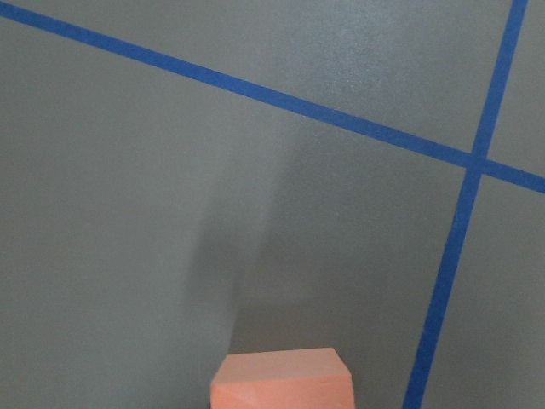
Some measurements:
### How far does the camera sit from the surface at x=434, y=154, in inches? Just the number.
9.8

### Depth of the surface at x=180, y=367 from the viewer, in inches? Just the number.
9.0

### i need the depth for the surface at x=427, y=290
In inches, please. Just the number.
9.3

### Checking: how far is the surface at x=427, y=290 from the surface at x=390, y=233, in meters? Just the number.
0.040

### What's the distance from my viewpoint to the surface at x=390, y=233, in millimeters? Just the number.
242

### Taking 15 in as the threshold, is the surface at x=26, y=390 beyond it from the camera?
No

